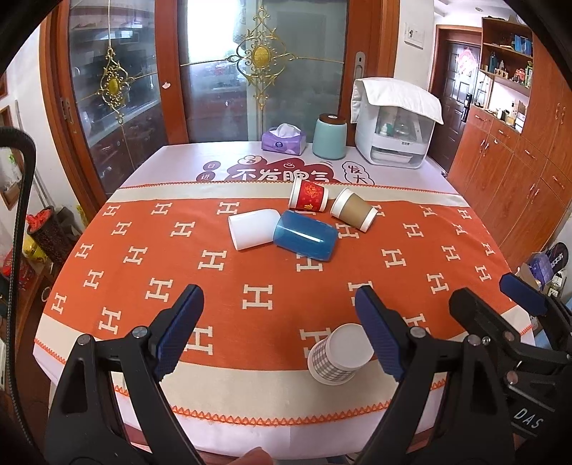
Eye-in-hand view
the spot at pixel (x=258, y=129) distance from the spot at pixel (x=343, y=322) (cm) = 75.1
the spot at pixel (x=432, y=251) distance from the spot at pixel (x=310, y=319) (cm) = 31.9
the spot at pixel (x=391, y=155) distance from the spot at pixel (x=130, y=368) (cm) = 79.7
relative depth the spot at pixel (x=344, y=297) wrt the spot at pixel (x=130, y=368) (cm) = 28.3
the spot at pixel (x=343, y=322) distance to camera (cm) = 30.2
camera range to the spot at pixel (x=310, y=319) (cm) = 30.7
